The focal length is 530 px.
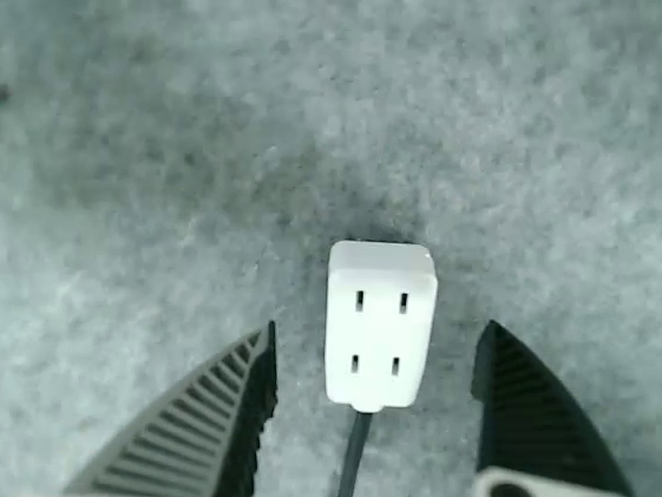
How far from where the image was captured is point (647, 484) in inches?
7.44

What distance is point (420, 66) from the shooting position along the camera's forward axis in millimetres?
144

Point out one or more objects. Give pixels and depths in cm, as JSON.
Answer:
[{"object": "white socket block", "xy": [380, 322], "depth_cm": 14.9}]

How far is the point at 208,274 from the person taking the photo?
0.555ft

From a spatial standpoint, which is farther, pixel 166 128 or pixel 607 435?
pixel 607 435

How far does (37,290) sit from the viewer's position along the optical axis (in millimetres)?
173

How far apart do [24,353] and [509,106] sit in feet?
0.573

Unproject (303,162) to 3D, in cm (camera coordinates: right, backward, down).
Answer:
(-0.8, -15.5, -2.5)

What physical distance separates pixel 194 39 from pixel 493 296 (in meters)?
0.116

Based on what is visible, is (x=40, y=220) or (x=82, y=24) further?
(x=40, y=220)

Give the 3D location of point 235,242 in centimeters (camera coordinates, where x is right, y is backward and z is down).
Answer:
(-3.0, -16.5, -0.2)

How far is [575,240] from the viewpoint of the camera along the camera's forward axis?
0.159 m

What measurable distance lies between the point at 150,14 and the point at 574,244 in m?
0.137

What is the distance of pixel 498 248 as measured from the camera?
16.1cm

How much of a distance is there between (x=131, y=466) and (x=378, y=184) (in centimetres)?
10.1

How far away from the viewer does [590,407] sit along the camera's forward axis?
17.9cm

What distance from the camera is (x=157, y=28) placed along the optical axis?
14.4 centimetres

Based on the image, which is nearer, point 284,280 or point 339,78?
point 339,78
